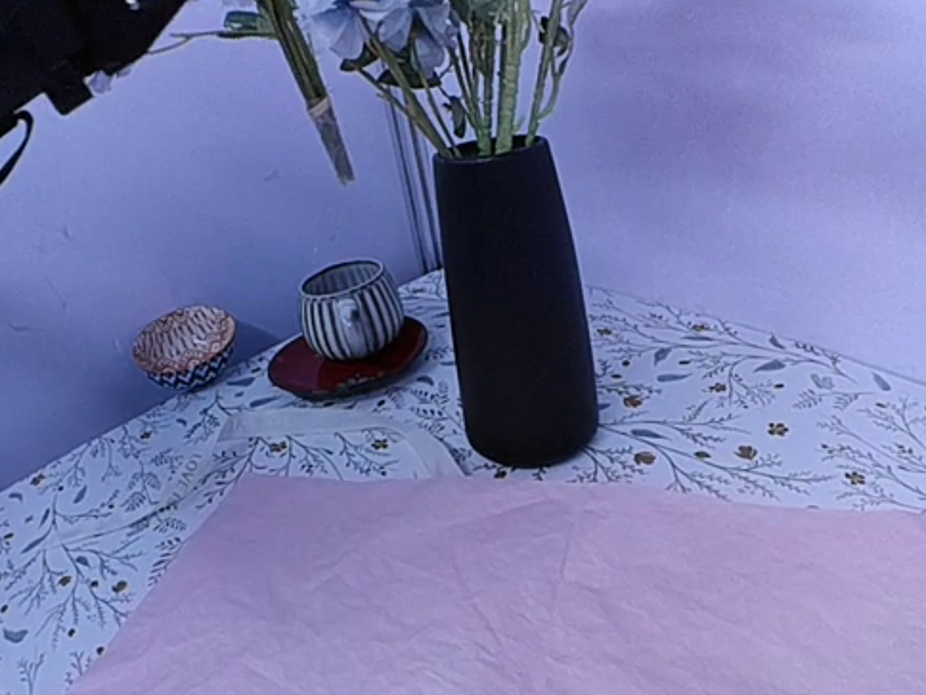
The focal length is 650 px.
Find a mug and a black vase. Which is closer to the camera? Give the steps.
Mug: pixel (352, 318), depth ~ 57.4 cm
Black vase: pixel (519, 318), depth ~ 38.9 cm
Depths: 38.9 < 57.4
Closer to the camera: black vase
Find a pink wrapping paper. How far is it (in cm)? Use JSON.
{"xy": [794, 669], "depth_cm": 26.6}
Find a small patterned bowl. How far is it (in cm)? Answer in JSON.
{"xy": [192, 332], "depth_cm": 71.4}
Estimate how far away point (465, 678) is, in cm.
31.2
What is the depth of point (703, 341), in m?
0.542
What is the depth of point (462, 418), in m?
0.475
